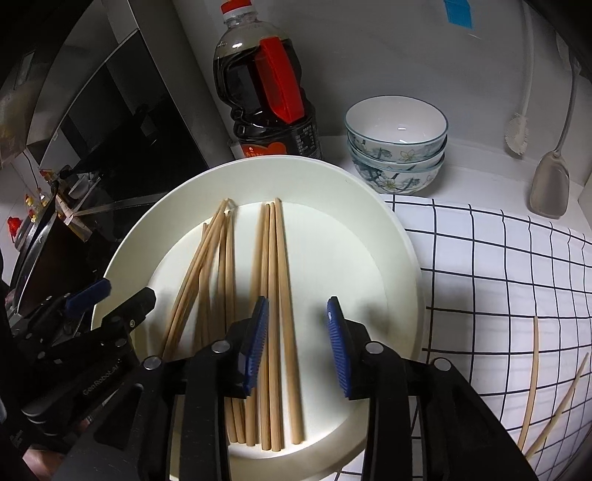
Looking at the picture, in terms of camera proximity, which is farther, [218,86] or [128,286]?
[128,286]

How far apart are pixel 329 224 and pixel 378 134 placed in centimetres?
11.7

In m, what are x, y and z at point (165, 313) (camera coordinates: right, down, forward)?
(-0.140, 0.065, 0.206)

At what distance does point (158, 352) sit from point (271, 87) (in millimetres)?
287

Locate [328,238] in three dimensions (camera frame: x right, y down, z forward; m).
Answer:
(0.029, -0.013, 0.215)

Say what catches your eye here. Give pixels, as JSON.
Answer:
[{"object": "white brush", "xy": [518, 137]}, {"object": "checked cloth", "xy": [500, 266]}, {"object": "grey spatula", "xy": [550, 189]}]

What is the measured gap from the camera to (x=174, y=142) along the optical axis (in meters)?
0.28

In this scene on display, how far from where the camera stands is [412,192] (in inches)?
9.07

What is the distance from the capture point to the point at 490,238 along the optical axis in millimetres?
182

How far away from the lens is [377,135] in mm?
212

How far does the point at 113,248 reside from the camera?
33.7cm

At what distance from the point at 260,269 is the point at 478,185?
0.32 metres

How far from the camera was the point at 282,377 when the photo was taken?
153 millimetres

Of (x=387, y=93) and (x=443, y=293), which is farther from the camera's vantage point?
(x=387, y=93)

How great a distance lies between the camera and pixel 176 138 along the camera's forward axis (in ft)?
0.88

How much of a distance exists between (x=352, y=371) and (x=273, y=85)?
0.767 feet

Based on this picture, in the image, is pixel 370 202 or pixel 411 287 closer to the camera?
pixel 411 287

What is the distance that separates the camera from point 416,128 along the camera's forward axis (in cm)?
20.3
